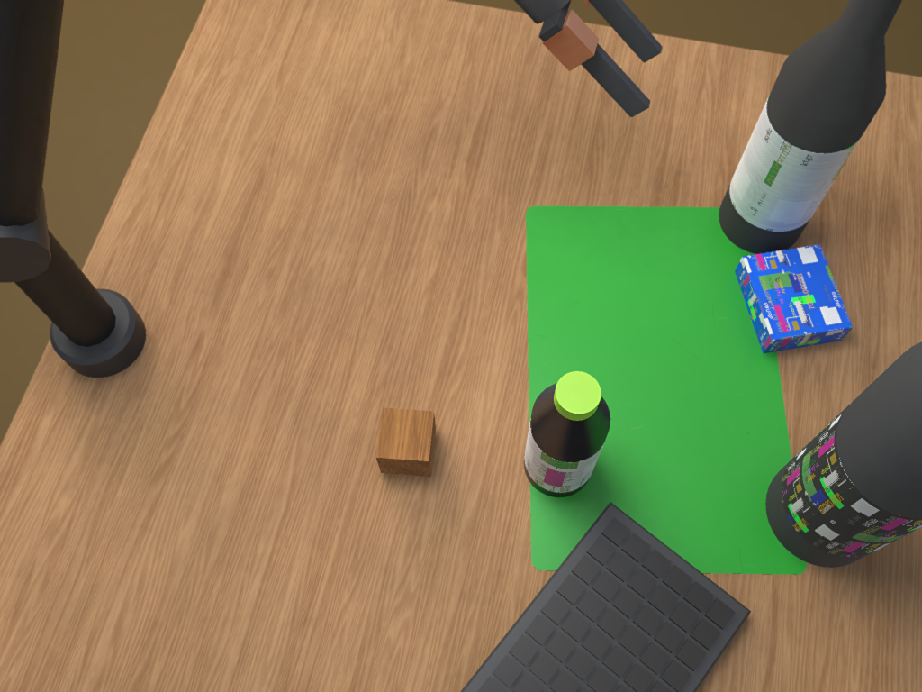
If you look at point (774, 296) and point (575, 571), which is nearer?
point (575, 571)

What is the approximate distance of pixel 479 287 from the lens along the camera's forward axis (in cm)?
80.5

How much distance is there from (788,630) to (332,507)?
1.189ft

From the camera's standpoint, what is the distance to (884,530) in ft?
1.929

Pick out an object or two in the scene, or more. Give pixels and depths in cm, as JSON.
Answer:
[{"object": "bottle", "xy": [565, 435], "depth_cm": 61.2}, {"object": "cube", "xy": [406, 441], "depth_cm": 70.2}]

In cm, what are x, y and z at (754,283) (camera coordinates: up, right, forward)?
(5.4, 25.2, 77.1)

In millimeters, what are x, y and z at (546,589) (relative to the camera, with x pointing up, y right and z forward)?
(-184, 64, 680)

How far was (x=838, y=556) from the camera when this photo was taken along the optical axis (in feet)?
2.175

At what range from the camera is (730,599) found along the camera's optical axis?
0.675 m

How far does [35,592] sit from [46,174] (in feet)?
5.093

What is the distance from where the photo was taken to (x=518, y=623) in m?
0.670

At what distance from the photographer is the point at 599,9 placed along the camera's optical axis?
0.670m

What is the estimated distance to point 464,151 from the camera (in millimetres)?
867

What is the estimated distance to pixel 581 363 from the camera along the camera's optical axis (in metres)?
0.772

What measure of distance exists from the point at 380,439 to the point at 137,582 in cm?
21.9

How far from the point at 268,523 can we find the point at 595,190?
16.57 inches

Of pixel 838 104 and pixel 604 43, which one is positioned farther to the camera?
pixel 604 43

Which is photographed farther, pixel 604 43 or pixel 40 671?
pixel 604 43
